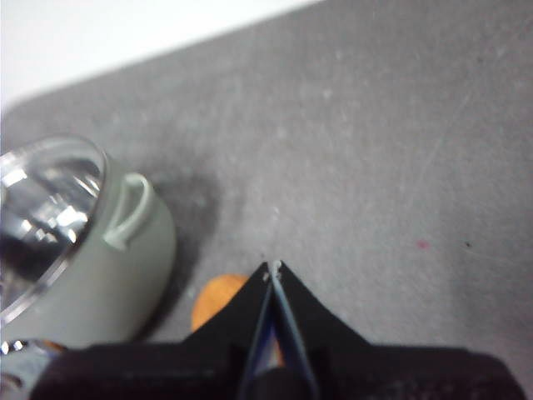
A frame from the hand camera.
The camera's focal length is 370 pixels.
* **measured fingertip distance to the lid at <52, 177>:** 38.1 cm
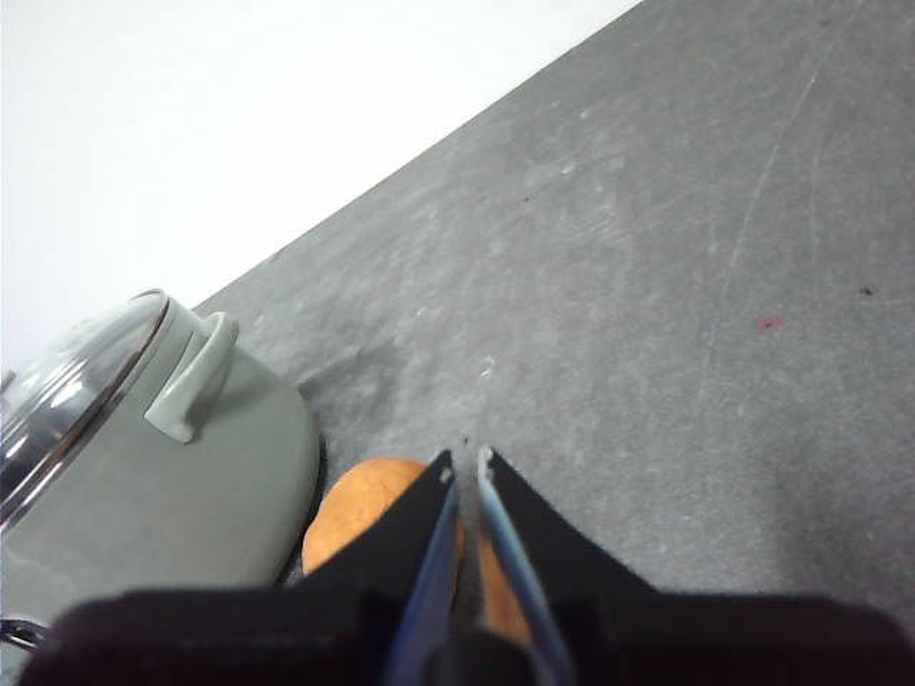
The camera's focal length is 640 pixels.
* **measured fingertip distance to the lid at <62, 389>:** 39.6 cm
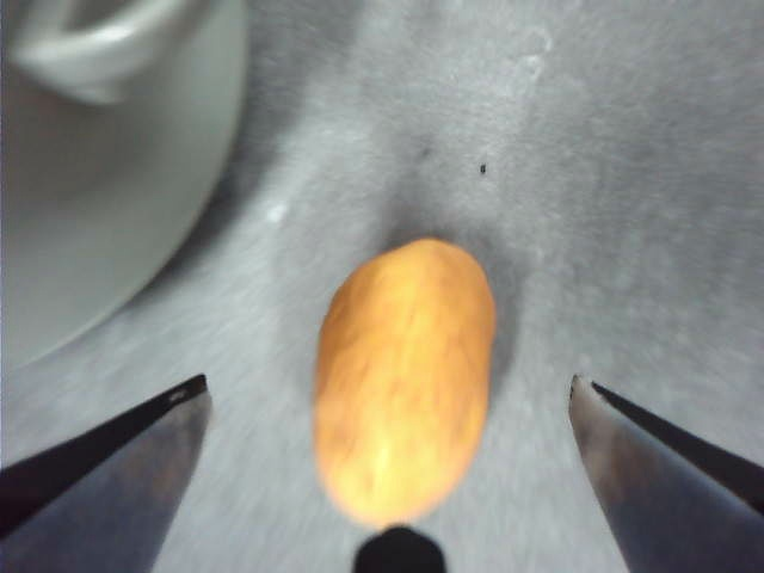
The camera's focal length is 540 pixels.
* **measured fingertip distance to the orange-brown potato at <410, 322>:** 2.6 cm
